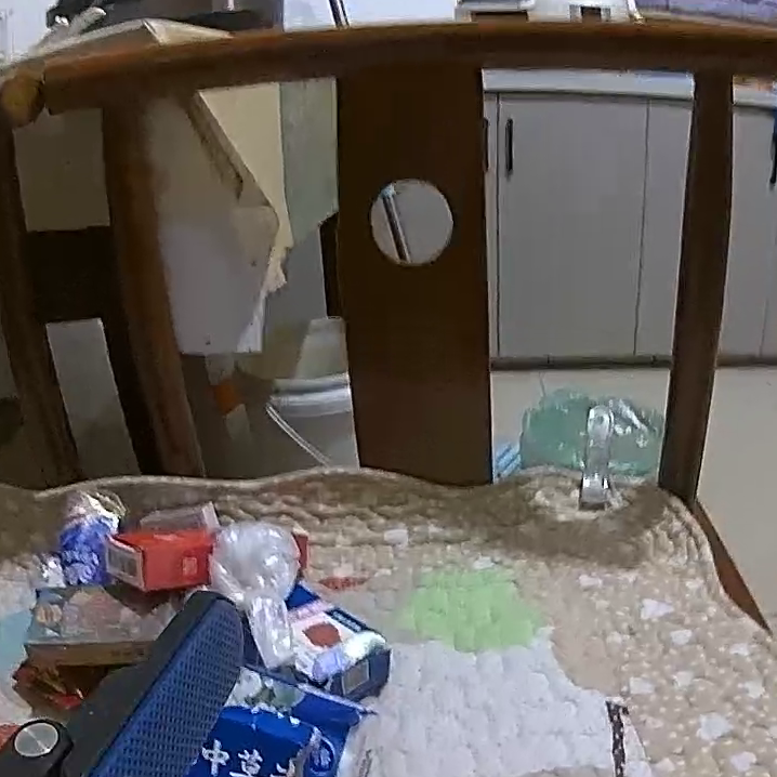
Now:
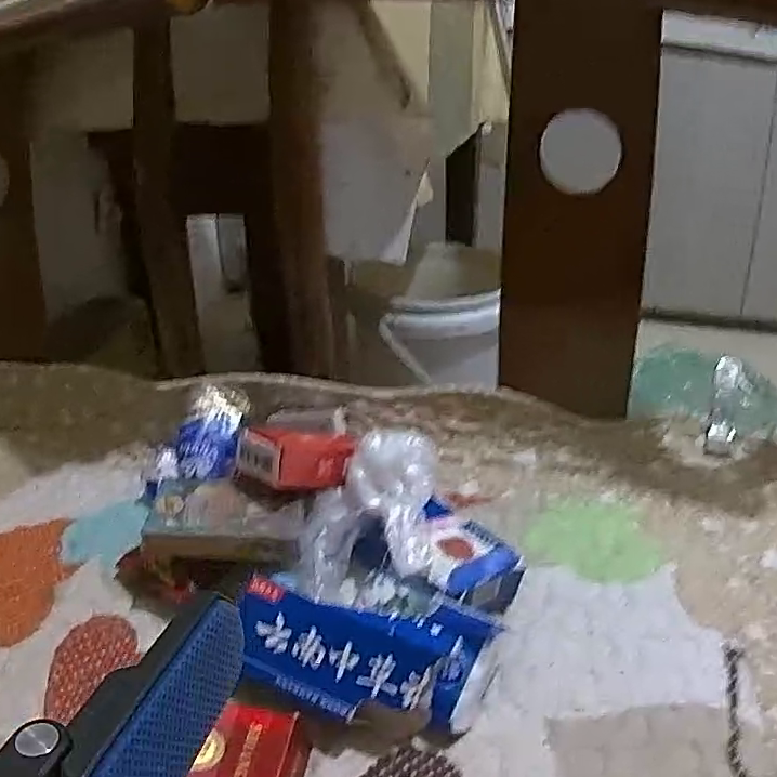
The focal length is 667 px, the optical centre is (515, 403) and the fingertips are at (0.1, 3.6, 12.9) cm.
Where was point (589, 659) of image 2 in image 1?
[468, 733]
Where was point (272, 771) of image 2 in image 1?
out of view
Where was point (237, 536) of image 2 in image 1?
[111, 642]
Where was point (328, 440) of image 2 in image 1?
[193, 538]
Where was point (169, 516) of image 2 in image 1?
[48, 626]
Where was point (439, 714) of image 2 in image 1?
out of view
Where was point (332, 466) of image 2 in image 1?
[197, 564]
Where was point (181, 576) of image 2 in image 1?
[69, 683]
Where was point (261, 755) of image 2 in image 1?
out of view
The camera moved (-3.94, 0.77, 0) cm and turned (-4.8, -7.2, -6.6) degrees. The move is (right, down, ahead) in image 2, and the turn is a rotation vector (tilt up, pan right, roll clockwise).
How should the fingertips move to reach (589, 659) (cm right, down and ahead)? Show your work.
In image 1: (468, 733)
Lens distortion: too large to triangulate
Depth by eye ≈ 32.0 cm
Right of the camera ≈ 3.7 cm
Down from the camera ≈ 13.0 cm
Offset = (right, down, depth) − fingertips = (3.7, 13.0, 32.0) − (0.1, 3.6, 12.9) = (3.6, 9.4, 19.1) cm
Between the fingers? no
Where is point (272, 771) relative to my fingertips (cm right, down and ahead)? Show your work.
In image 1: out of view, so can't triangulate
Depth by eye ≈ 22.6 cm
Right of the camera ≈ -9.8 cm
Down from the camera ≈ 14.8 cm
Offset = (right, down, depth) − fingertips = (-9.8, 14.8, 22.6) − (0.1, 3.6, 12.9) = (-9.9, 11.2, 9.7) cm
Between the fingers? no
